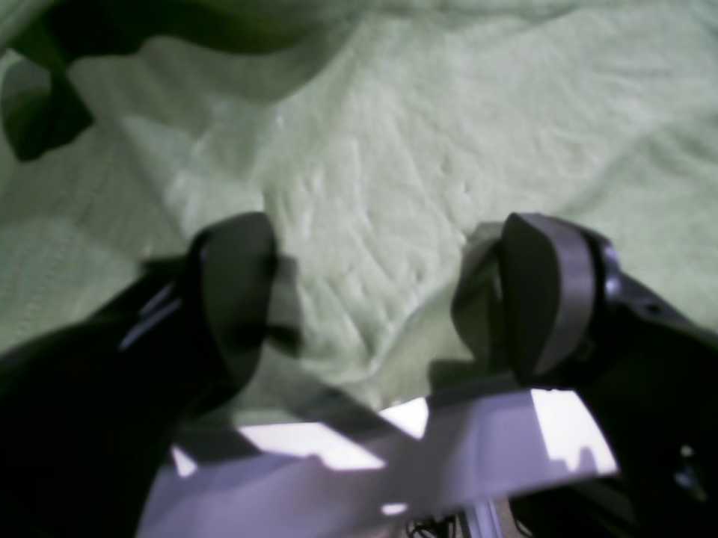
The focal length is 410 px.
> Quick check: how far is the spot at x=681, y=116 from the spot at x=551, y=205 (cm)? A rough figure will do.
5 cm
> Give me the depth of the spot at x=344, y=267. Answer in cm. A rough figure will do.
11 cm
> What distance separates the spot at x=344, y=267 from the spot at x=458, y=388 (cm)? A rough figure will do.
5 cm
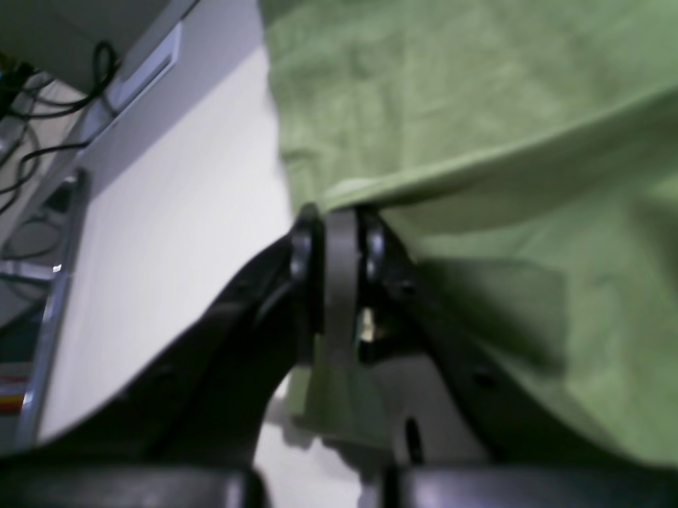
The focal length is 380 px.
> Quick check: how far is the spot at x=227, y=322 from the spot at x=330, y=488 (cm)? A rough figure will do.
12 cm
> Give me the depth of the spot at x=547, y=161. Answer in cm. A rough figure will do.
13 cm
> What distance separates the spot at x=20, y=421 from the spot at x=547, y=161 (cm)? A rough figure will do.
45 cm
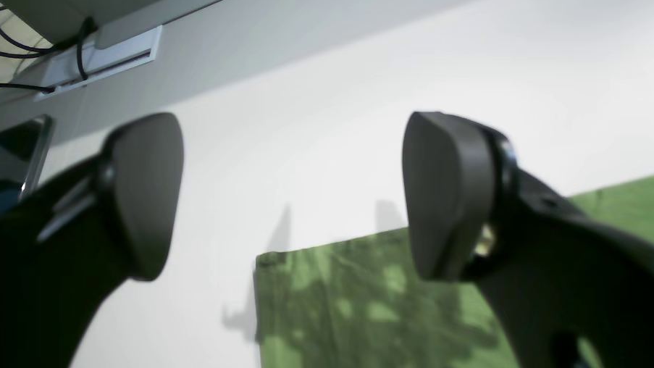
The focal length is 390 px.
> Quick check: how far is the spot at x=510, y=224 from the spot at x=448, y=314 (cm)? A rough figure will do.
21 cm
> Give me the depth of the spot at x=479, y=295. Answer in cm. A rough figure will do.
27 cm
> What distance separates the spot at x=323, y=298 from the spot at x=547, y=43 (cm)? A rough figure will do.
27 cm
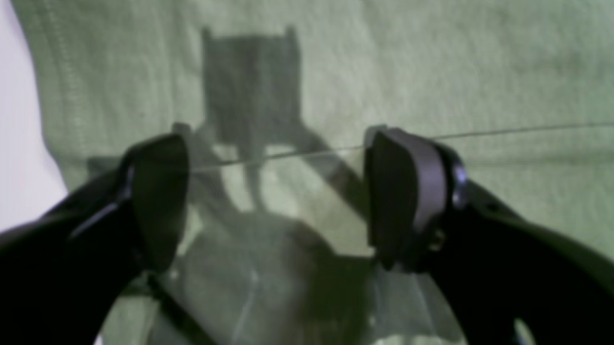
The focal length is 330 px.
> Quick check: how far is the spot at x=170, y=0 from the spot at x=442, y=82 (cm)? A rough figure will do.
10 cm
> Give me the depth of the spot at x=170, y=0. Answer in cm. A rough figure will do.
12 cm
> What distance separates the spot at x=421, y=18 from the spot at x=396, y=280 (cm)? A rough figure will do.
9 cm
